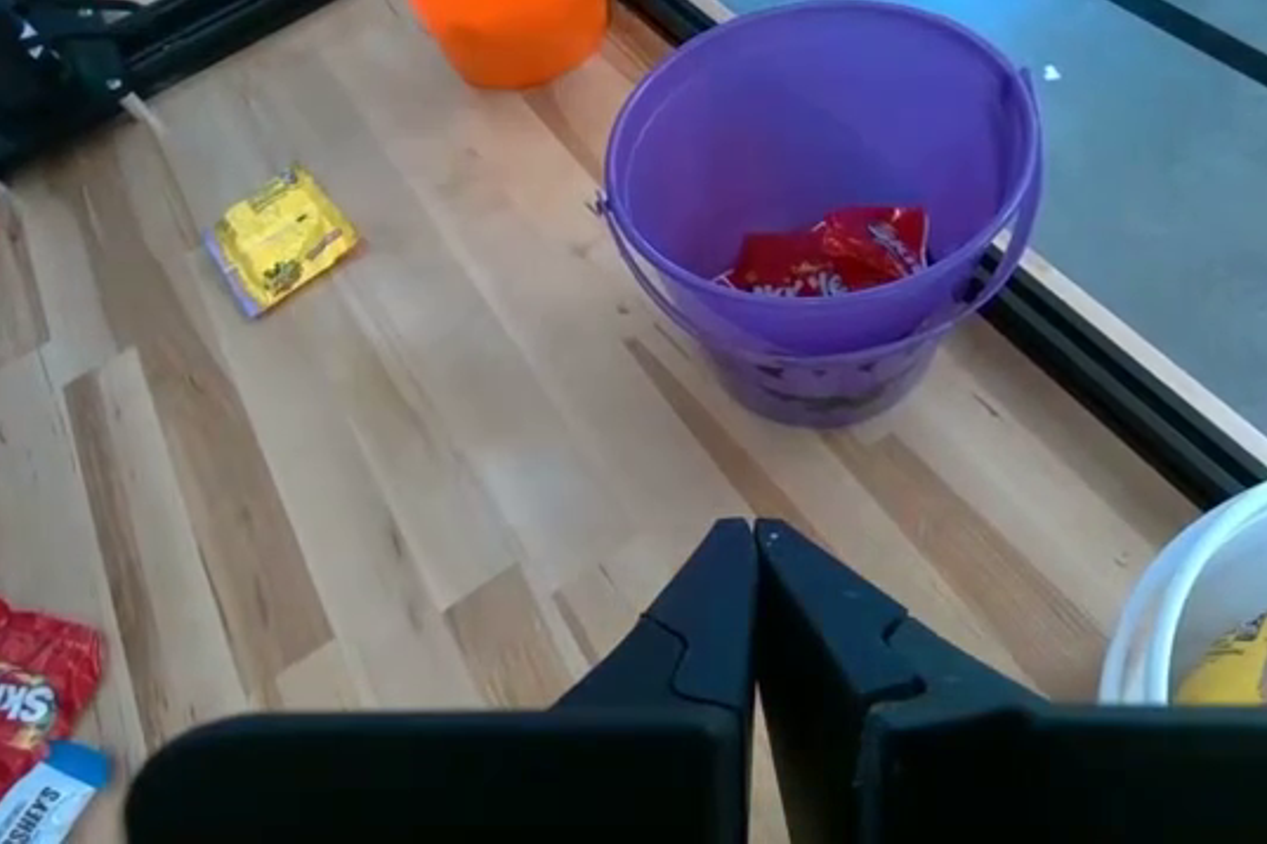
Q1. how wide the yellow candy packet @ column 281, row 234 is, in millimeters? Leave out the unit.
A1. 72

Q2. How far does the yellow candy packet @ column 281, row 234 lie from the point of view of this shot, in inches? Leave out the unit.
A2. 17.3

